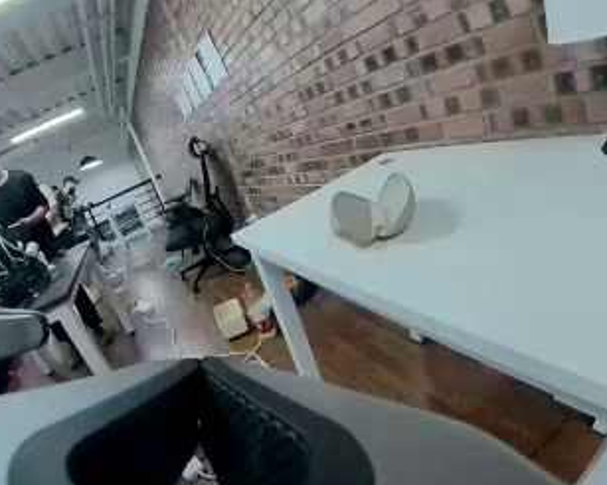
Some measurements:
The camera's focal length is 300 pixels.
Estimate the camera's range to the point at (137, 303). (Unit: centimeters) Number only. 218.8
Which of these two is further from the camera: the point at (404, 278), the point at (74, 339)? point at (74, 339)
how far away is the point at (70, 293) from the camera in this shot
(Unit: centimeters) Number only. 78.1
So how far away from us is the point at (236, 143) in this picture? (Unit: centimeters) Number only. 185.3
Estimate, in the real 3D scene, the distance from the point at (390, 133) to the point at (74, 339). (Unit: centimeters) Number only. 123.2
